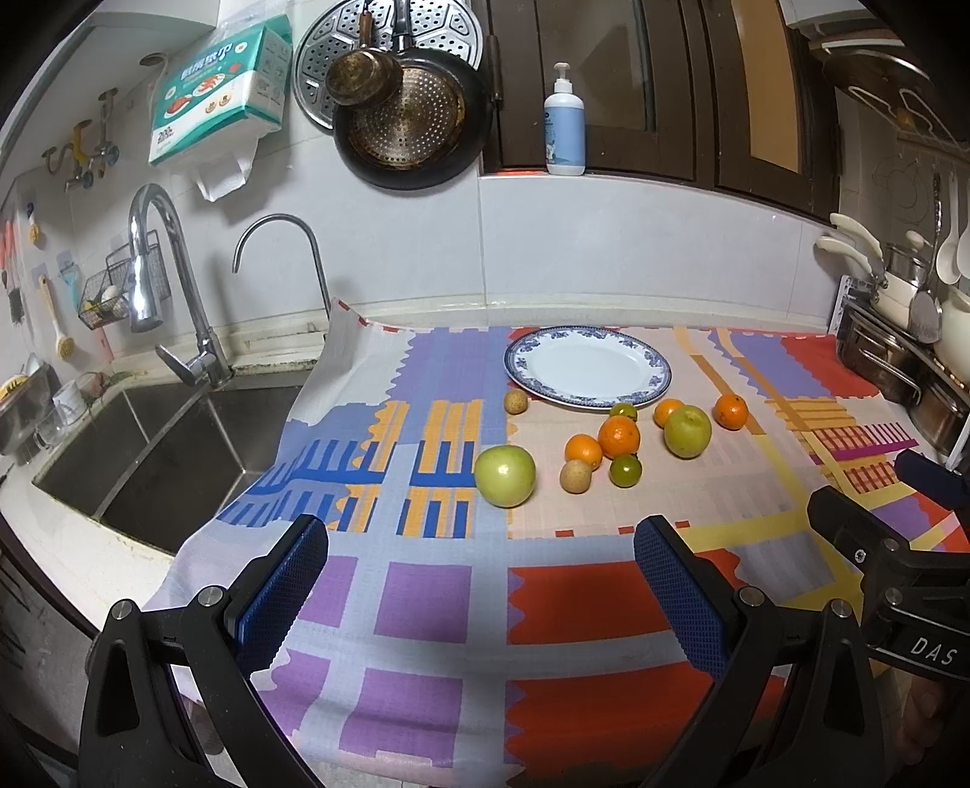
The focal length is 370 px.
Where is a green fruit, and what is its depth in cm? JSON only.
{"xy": [503, 469], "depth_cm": 27.9}
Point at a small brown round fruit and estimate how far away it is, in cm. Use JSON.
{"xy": [577, 474], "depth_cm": 29.2}
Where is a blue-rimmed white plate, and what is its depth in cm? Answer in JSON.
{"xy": [587, 368], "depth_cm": 47.3}
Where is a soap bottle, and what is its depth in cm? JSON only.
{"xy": [564, 108], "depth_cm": 38.6}
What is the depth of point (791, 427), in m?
0.344
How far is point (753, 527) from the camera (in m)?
0.245
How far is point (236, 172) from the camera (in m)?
0.388
